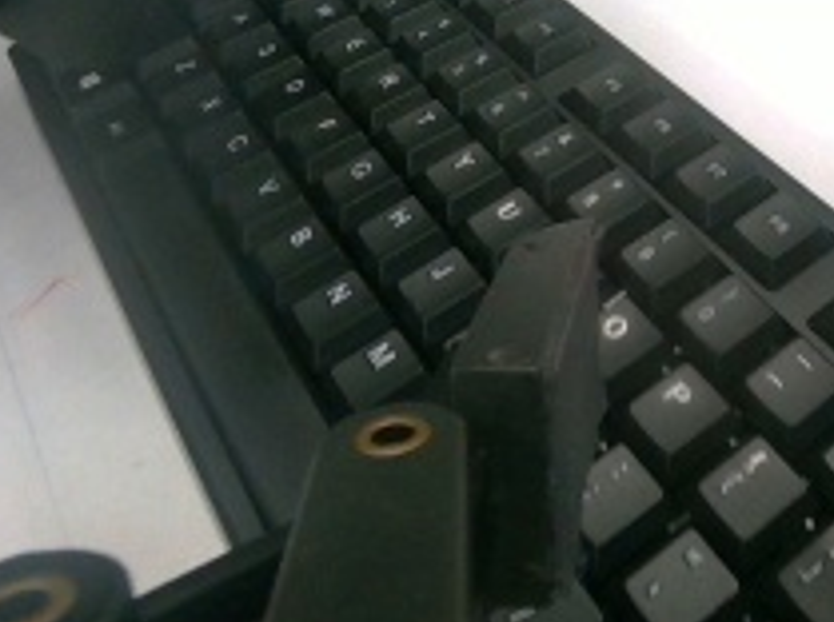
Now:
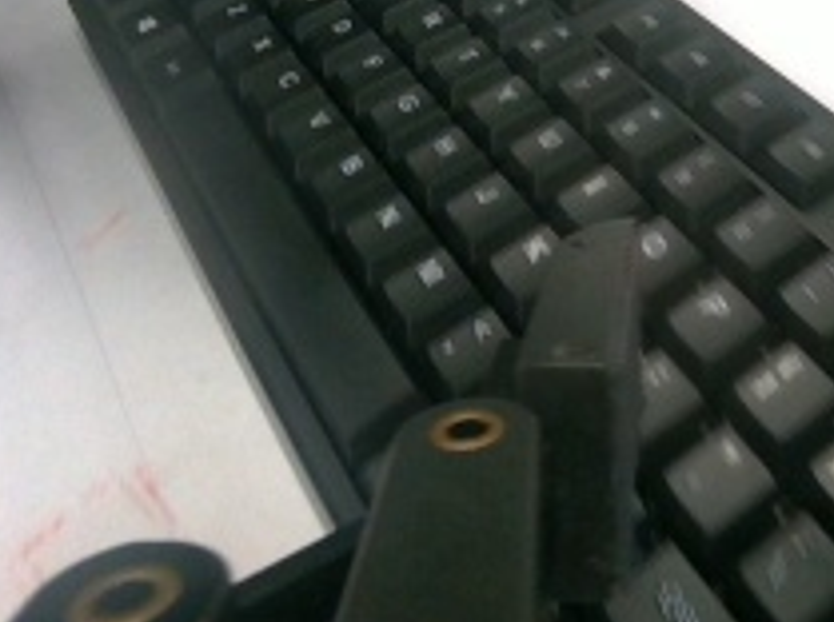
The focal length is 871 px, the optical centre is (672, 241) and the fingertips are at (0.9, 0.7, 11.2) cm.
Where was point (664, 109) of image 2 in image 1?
[627, 179]
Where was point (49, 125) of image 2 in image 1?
out of view
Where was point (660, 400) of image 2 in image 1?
[617, 492]
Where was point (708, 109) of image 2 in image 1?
[672, 180]
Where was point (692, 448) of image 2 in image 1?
[651, 549]
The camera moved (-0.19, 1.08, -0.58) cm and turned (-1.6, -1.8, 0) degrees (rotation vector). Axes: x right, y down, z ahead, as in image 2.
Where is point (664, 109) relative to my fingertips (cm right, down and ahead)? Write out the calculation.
In image 1: (627, 179)
Lens distortion: small
Without the rotation = (627, 179) rotated by (1.6, 1.8, 0) degrees = (654, 155)
Disparity in y = 155 - 109 = 46 px
Pixels from centre = 155 - 241 = -86 px
Depth = (focal length * move down - pixels from centre * move ahead) / disparity = (871 * 1.08 - (-86) * (-0.58)) / 46 = (940.68 - 49.88) / 46 = 890.8 / 46 = 19.4 cm
Right of the camera = (x - centre x) * depth / focal length = (664 - 672) * 19.4 / 871 = -0.2 cm
Down from the camera = (y - centre y) * depth / focal length = (109 - 241) * 19.4 / 871 = -2.9 cm
Offset = (right, down, depth) - fingertips = (-0.2, -2.9, 19.4) - (0.9, 0.7, 11.2) = (-1.1, -3.6, 8.2) cm
Is that point where the fingertips would close? no
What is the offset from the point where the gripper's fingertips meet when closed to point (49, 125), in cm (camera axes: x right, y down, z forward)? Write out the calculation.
In image 1: out of view, so can't triangulate
Depth: about 23.6 cm
Right of the camera: about -17.1 cm
Down from the camera: about -3.2 cm
Offset = (right, down, depth) - fingertips = (-17.1, -3.2, 23.6) - (0.9, 0.7, 11.2) = (-18.0, -3.9, 12.4) cm
Is that point where the fingertips would close? no
